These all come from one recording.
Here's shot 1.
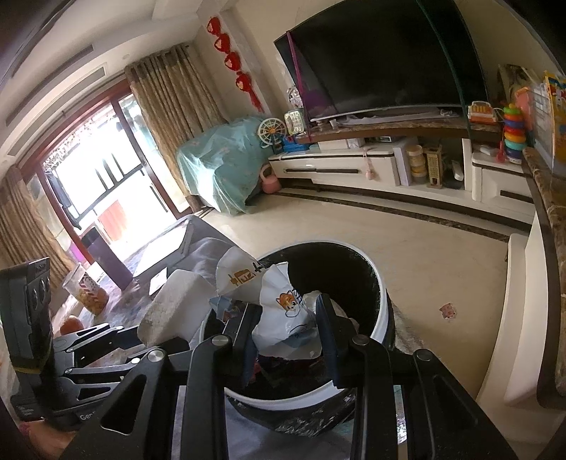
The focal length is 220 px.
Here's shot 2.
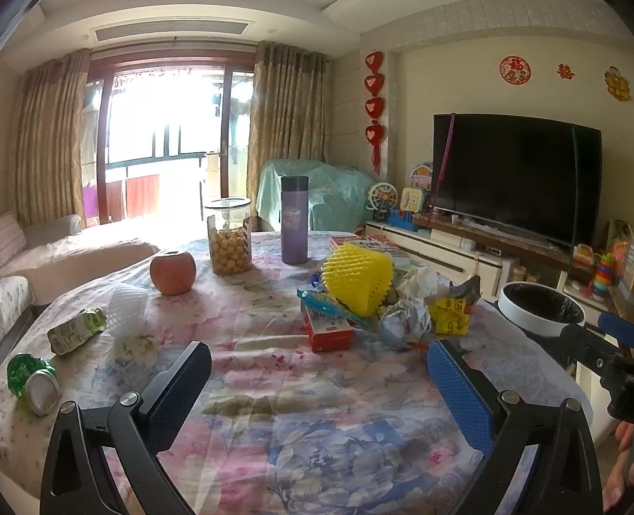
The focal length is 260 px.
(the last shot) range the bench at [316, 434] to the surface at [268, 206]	221.4 cm.
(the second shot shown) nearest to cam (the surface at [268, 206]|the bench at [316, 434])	The bench at [316, 434].
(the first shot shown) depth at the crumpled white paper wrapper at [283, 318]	10.4 cm.
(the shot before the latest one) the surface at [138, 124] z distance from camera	188.5 cm.
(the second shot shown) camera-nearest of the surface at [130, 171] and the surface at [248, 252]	The surface at [248, 252].
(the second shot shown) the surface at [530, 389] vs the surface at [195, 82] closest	The surface at [530, 389].
